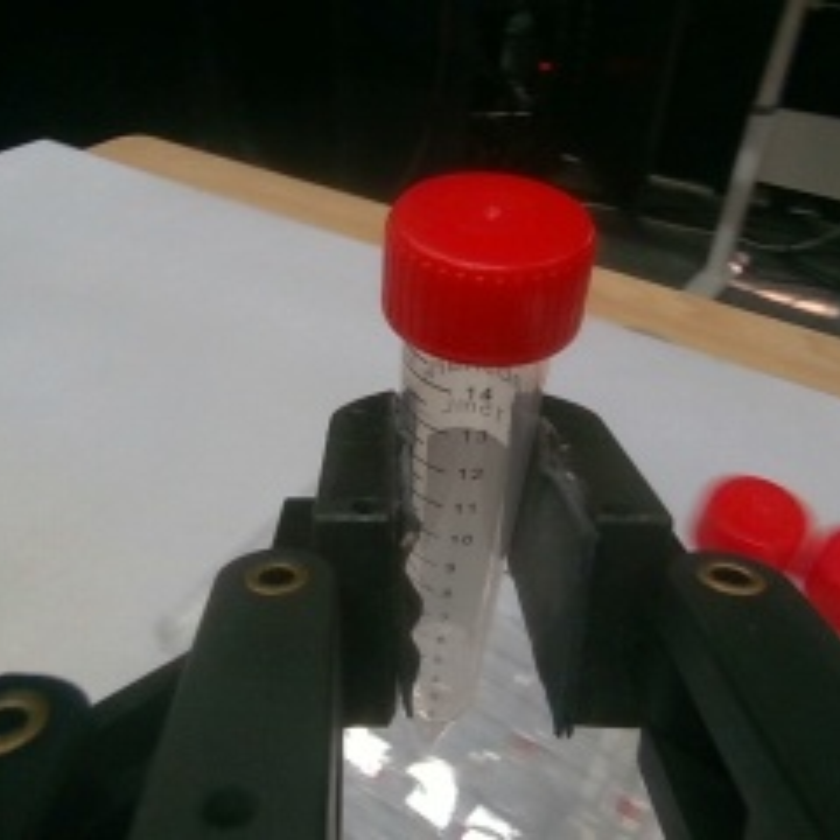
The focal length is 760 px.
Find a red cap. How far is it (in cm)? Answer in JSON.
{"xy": [491, 236], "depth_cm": 6.4}
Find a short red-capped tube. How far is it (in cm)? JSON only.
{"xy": [754, 516], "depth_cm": 14.7}
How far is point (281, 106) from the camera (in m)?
1.626
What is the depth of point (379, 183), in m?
1.677
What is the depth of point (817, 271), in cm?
175.5
